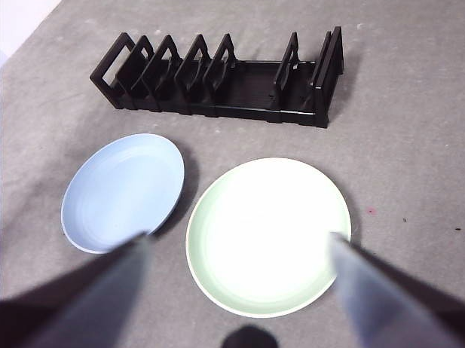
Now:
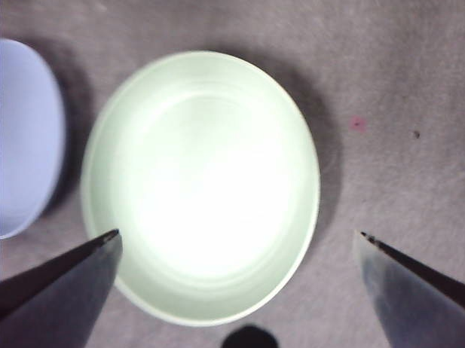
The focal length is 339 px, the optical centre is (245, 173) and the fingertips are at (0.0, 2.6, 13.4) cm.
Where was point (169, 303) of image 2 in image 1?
[224, 301]
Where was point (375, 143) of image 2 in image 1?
[381, 222]
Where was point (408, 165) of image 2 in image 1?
[400, 236]
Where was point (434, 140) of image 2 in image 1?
[414, 224]
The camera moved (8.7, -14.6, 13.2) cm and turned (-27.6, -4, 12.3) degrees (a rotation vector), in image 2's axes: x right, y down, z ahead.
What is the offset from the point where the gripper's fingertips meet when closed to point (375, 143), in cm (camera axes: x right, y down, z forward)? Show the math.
Same point in image 1: (381, 222)
Lens distortion: small
With the camera's turn undone = (381, 222) rotated by (27.6, 4, -12.3) degrees = (410, 16)
Shift in y = 16 - 143 = -127 px
Pixels from centre = 16 - 173 = -157 px
Depth = (focal length * move down - pixels from centre * move ahead) / shift = (339 * (-14.6) - (-157) * 13.2) / (-127) = (-4949.4 - (-2072.4)) / (-127) = -2877 / (-127) = 22.7 cm
Right of the camera = (x - centre x) * depth / focal length = (375 - 245) * 22.7 / 339 = 8.7 cm
Down from the camera = (y - centre y) * depth / focal length = (143 - 173) * 22.7 / 339 = -2.0 cm
Offset = (right, down, depth) - fingertips = (8.7, -2.0, 22.7) - (0.0, 2.6, 13.4) = (8.7, -4.6, 9.3) cm
If I closed now, would that point be between the fingertips? no
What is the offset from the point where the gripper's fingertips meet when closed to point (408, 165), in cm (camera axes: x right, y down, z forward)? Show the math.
Same point in image 1: (400, 236)
Lens distortion: small
With the camera's turn undone = (400, 236) rotated by (27.6, 4, -12.3) degrees = (431, 28)
Shift in y = 28 - 165 = -137 px
Pixels from centre = 28 - 173 = -145 px
Depth = (focal length * move down - pixels from centre * move ahead) / shift = (339 * (-14.6) - (-145) * 13.2) / (-137) = (-4949.4 - (-1914)) / (-137) = -3035.4 / (-137) = 22.2 cm
Right of the camera = (x - centre x) * depth / focal length = (408 - 245) * 22.2 / 339 = 10.7 cm
Down from the camera = (y - centre y) * depth / focal length = (165 - 173) * 22.2 / 339 = -0.5 cm
Offset = (right, down, depth) - fingertips = (10.7, -0.5, 22.2) - (0.0, 2.6, 13.4) = (10.7, -3.1, 8.8) cm
If I closed now, would that point be between the fingertips? no
